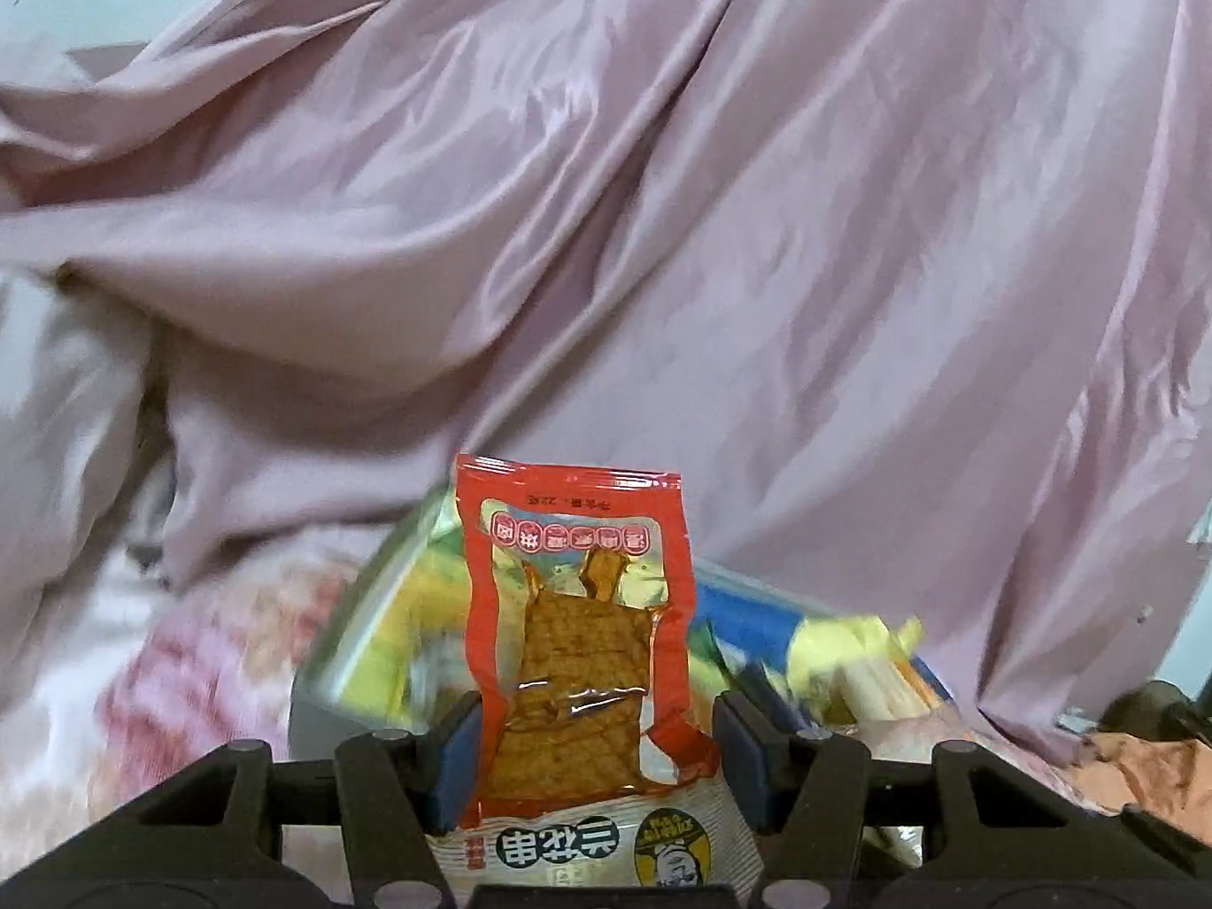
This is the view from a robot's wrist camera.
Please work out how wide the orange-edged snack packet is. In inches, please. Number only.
2.3

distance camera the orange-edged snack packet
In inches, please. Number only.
7.6

